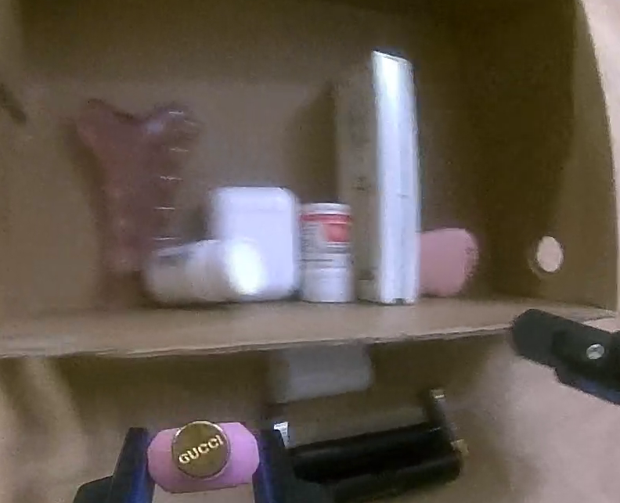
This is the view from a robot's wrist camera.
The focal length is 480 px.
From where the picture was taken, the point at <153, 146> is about 207 mm away.
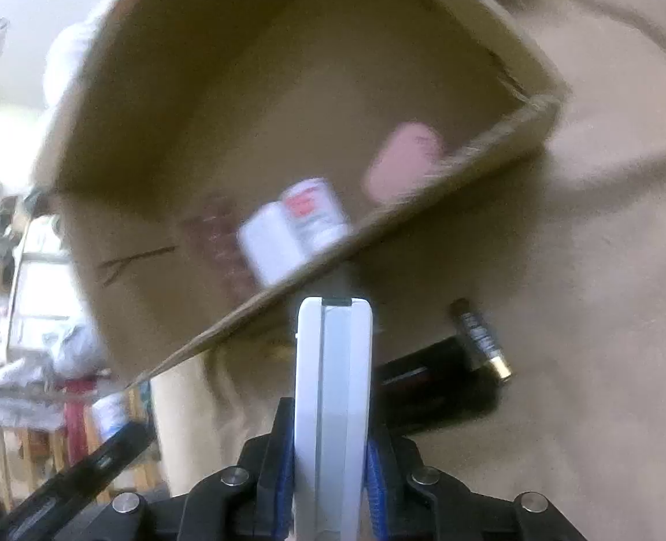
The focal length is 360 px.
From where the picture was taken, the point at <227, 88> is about 238 mm away.
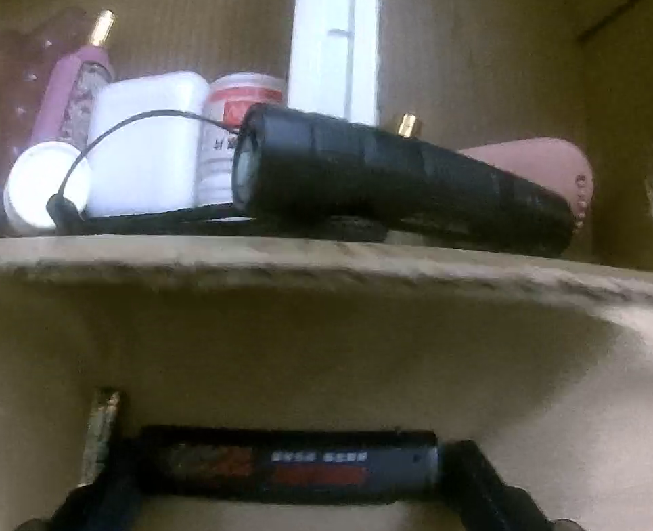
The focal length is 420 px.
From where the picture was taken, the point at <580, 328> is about 119 mm away.
